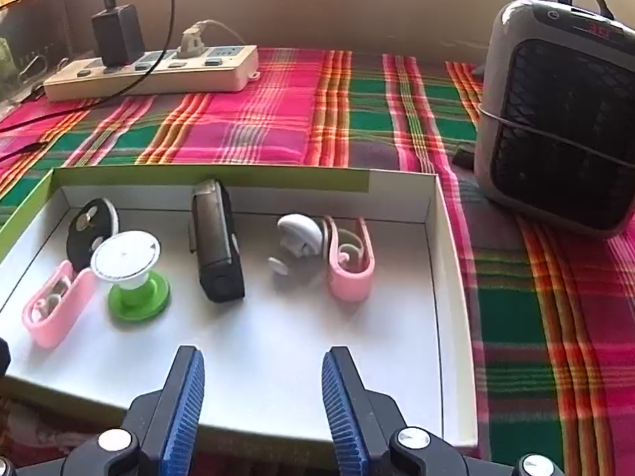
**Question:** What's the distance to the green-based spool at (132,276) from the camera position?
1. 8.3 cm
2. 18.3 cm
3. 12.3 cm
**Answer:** 2.

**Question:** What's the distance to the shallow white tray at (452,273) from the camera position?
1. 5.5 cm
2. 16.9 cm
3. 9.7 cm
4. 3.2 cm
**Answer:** 2.

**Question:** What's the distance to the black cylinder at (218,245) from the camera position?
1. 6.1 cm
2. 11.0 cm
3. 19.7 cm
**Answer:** 3.

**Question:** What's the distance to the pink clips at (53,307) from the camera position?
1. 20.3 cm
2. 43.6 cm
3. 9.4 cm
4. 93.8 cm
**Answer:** 1.

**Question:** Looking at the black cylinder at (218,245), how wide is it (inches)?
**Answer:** 0.9 in

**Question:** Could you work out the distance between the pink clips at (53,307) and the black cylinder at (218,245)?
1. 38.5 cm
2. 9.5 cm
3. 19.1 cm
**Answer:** 2.

